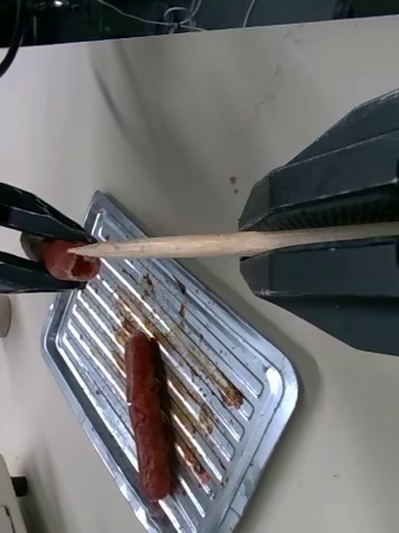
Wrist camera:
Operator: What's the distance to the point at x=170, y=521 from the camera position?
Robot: The estimated depth of the point at x=170, y=521 from the camera is 10.4 inches.
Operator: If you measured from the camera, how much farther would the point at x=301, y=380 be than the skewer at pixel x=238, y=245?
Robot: Along the depth axis, the point at x=301, y=380 lies beyond the skewer at pixel x=238, y=245 by 4.4 inches.
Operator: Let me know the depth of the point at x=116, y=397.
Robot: From where the picture was taken, the point at x=116, y=397 is about 12.8 inches away.
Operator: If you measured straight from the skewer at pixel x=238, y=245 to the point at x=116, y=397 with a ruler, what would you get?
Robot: distance from the skewer at pixel x=238, y=245 to the point at x=116, y=397 is roughly 10.1 inches
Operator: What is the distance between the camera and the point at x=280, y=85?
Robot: The scene depth at the point at x=280, y=85 is 9.3 inches.
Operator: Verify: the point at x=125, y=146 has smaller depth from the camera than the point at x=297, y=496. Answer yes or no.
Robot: No
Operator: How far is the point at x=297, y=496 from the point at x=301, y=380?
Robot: The direct distance between the point at x=297, y=496 and the point at x=301, y=380 works out to 2.1 inches.
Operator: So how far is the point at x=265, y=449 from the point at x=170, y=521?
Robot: A straight line from the point at x=265, y=449 to the point at x=170, y=521 would be 3.8 inches long.
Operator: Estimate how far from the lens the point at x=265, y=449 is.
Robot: The distance from the camera to the point at x=265, y=449 is 8.2 inches.
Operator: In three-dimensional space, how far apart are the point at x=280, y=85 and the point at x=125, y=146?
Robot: Going straight from the point at x=280, y=85 to the point at x=125, y=146 covers 5.8 inches.
